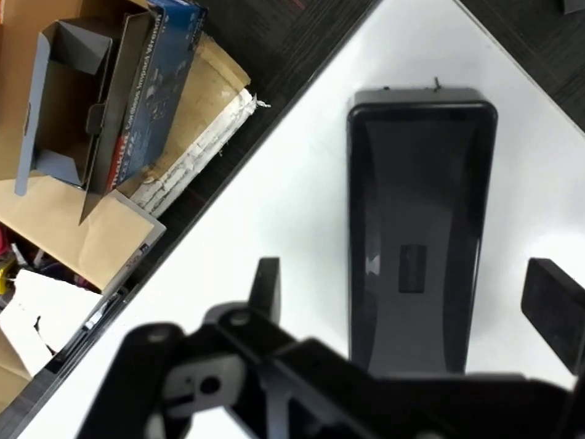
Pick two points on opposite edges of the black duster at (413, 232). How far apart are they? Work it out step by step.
Real size ~ 4.8 cm
Endpoints: (348, 232), (482, 232)
Size in pixels = 482 - 348 = 134 px
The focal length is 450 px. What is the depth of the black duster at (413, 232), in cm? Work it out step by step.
Depth = focal length * real size / size in pixels = 450 * 4.8 / 134 = 16.1 cm
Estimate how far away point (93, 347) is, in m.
0.24
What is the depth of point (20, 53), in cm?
65.9
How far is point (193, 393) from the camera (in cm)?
11.3
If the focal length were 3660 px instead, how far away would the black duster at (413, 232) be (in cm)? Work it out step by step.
Depth = focal length * real size / size in pixels = 3660 * 4.8 / 134 = 131.1 cm
